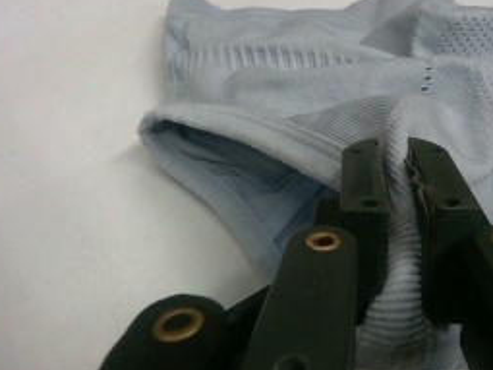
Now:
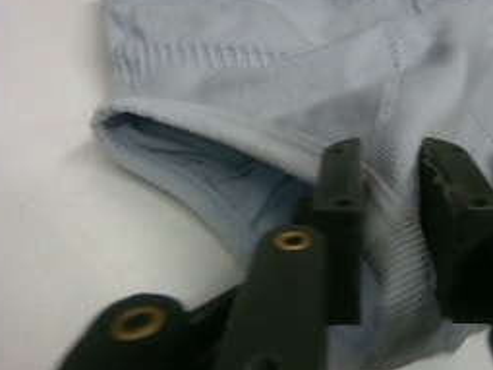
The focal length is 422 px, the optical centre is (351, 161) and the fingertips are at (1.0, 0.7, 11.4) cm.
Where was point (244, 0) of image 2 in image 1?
[299, 21]
